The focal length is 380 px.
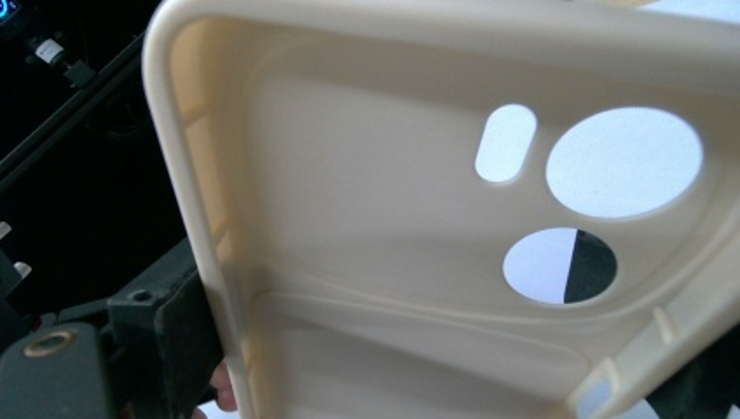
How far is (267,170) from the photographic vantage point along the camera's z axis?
0.070m

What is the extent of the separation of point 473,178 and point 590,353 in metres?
0.048

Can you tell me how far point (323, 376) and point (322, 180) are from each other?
0.056m

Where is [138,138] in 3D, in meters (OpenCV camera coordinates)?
(-0.613, -0.187, 1.002)

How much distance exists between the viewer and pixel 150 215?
1030 mm

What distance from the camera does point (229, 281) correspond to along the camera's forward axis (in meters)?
0.078

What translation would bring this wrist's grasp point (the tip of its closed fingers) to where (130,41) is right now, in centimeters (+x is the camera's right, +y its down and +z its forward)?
(-59.8, -42.0, 81.4)

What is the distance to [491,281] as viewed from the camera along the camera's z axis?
7.4cm

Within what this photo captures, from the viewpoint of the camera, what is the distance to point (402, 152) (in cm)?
6.4

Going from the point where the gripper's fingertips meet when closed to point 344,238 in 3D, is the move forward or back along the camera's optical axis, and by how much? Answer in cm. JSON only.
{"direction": "back", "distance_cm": 3.7}

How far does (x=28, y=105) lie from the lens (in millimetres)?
812

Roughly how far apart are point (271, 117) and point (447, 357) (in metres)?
0.064

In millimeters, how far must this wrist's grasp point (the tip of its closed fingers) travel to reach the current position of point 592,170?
154

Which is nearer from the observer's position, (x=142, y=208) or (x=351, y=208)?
(x=351, y=208)

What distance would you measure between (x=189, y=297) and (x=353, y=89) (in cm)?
4.9

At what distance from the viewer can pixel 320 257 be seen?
79 millimetres

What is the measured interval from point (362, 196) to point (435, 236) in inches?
0.62

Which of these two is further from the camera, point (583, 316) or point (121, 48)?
point (121, 48)

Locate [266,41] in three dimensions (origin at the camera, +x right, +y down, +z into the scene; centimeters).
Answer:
(-1.6, -2.6, 5.9)

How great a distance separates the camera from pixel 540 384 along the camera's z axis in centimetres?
8.7

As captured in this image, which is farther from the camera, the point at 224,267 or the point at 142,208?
the point at 142,208

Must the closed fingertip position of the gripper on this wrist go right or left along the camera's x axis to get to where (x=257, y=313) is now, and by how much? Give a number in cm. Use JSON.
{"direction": "left", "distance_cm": 3.5}

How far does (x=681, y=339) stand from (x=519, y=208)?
3.6 centimetres

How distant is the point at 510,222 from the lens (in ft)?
0.220

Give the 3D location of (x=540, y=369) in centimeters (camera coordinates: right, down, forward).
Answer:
(3.8, 3.6, 8.4)
